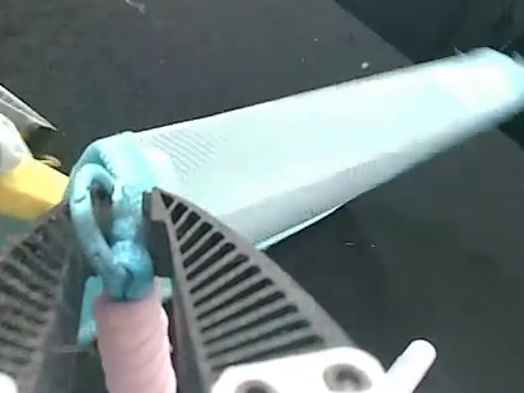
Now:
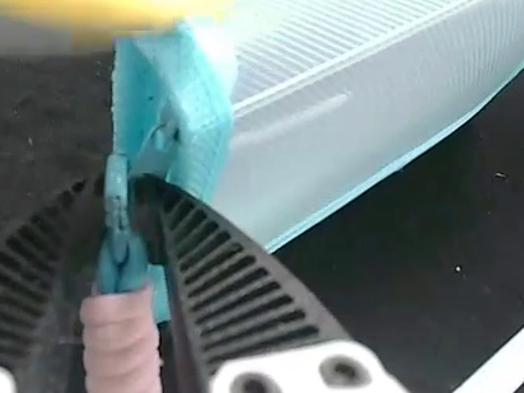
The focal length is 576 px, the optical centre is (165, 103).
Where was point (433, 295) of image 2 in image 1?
hidden
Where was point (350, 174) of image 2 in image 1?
hidden
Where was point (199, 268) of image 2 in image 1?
on the gripper
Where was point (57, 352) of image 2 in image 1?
on the gripper
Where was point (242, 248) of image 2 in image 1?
on the gripper
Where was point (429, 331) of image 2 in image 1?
hidden
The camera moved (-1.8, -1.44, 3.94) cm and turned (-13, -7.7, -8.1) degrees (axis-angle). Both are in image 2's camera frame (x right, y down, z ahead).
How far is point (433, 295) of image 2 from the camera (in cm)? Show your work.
Match in image 1: hidden, so can't triangulate
Depth by eye ≈ 22.8 cm
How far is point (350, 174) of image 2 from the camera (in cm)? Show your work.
Match in image 1: hidden, so can't triangulate
Depth by eye ≈ 21.0 cm
